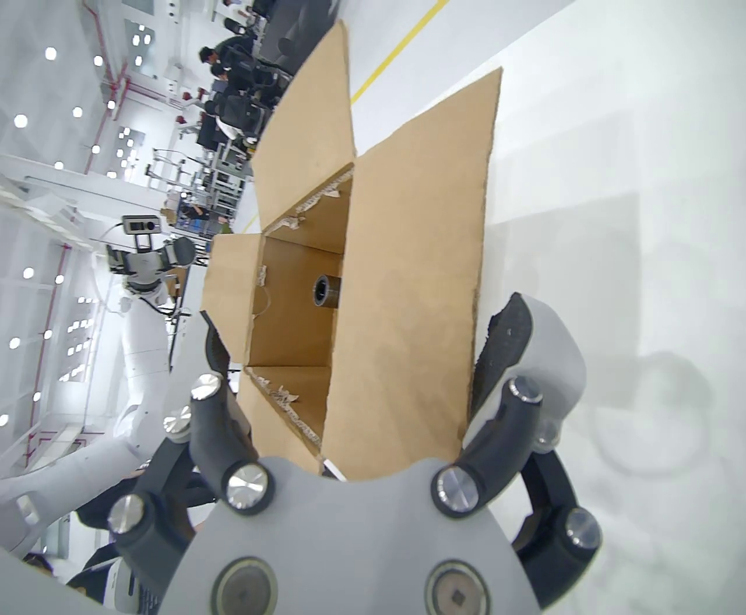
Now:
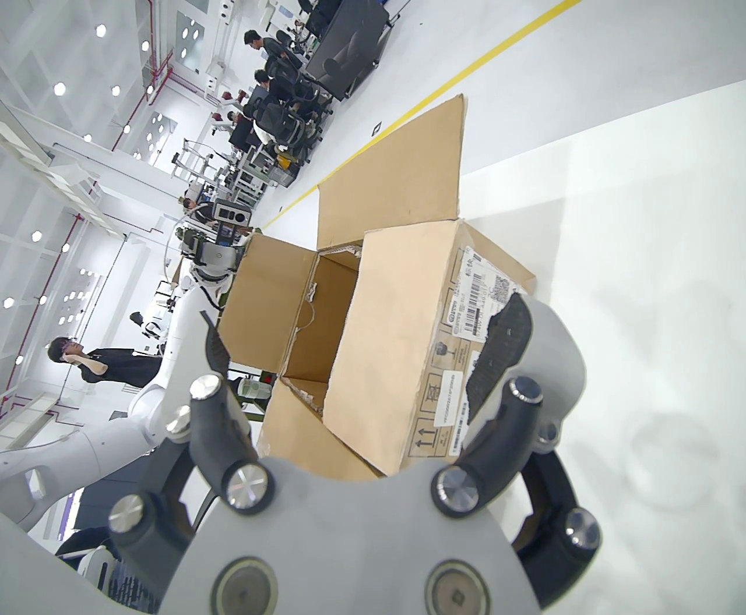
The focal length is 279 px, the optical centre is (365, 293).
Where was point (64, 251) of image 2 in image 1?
[58, 283]
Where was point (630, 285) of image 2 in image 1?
[575, 203]
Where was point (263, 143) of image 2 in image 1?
[231, 138]
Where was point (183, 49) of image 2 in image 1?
[137, 57]
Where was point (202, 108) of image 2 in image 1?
[166, 113]
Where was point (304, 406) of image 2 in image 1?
[260, 393]
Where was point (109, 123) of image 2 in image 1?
[78, 146]
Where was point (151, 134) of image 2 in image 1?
[122, 150]
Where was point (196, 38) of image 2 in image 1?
[148, 43]
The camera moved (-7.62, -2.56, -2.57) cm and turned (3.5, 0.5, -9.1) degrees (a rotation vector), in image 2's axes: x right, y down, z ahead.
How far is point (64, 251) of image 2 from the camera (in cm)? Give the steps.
In image 1: (58, 283)
Lens distortion: too large to triangulate
Estimated depth ~ 544.0 cm
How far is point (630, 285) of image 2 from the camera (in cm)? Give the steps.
In image 1: (575, 203)
Lens distortion: too large to triangulate
Estimated depth ~ 25.2 cm
